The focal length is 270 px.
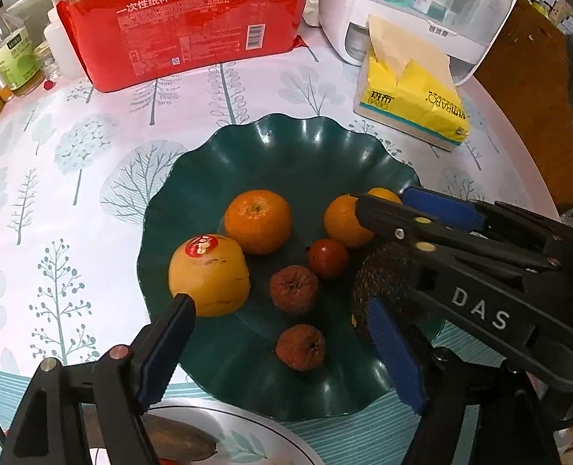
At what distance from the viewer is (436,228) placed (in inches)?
3.74

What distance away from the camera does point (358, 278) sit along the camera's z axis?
171 mm

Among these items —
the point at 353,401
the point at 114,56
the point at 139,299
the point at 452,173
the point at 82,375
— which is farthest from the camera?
the point at 452,173

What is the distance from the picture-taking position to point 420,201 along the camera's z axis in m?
0.158

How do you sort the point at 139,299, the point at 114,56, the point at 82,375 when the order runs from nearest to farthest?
the point at 82,375 → the point at 139,299 → the point at 114,56

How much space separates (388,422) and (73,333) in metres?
0.265

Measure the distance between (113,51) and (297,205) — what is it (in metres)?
0.261

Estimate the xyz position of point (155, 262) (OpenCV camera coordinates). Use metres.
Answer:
(-0.090, 0.021, 0.170)

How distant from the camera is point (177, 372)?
164 mm

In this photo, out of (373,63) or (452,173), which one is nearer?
(373,63)

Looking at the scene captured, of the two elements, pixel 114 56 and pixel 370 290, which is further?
pixel 114 56

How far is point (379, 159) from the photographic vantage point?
0.757 feet

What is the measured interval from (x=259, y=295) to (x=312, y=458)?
137 millimetres

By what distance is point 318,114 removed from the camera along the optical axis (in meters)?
0.272

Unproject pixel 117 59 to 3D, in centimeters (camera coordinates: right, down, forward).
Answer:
(-18.6, -19.3, 21.0)

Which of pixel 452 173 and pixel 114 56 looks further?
pixel 452 173

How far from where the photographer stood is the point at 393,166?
0.227 metres

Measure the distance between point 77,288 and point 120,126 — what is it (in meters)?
0.175

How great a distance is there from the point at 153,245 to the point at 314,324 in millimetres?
128

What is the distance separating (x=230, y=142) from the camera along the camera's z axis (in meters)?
0.215

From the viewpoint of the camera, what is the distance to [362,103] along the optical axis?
0.861 ft

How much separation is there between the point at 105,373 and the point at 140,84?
1.084 ft

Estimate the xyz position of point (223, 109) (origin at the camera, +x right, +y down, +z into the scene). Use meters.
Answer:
(-0.066, -0.130, 0.259)
